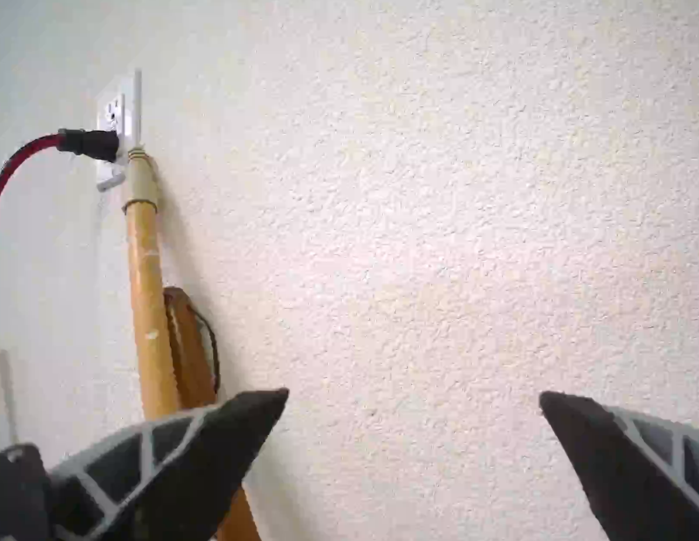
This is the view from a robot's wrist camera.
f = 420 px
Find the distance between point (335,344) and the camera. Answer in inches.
12
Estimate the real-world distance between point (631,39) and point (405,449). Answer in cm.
31
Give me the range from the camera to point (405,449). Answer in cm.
28
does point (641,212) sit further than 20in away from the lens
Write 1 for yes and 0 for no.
0
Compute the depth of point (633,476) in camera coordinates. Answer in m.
0.06
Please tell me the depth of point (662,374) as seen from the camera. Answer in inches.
8
